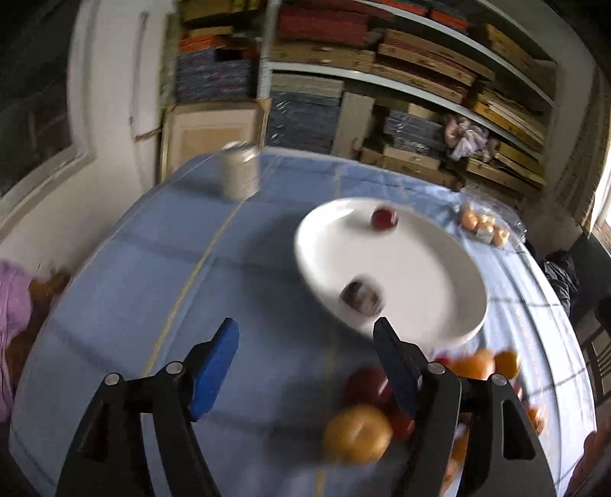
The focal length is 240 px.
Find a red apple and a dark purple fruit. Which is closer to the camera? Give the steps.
Red apple: pixel (385, 218), depth ~ 33.1 cm
Dark purple fruit: pixel (361, 298), depth ~ 21.2 cm
Compare the depths: 21.2 < 33.1
Closer: dark purple fruit
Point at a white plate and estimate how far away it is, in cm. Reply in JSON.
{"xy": [428, 283], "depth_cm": 27.8}
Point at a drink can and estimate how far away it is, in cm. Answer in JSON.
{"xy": [239, 174], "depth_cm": 34.3}
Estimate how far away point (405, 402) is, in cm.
6.8
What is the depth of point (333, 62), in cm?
87.3
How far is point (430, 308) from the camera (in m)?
0.246
